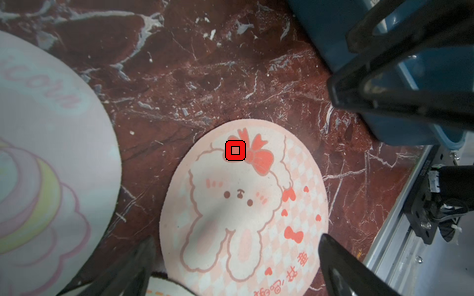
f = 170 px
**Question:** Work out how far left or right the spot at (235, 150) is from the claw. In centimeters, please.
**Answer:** Lining my fingers up with the spot at (235, 150) takes a sideways move of 0.1 cm to the left.

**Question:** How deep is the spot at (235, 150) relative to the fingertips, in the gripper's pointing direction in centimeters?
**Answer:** Along the gripper's pointing direction, the spot at (235, 150) lies ahead of the fingertips by 7.9 cm.

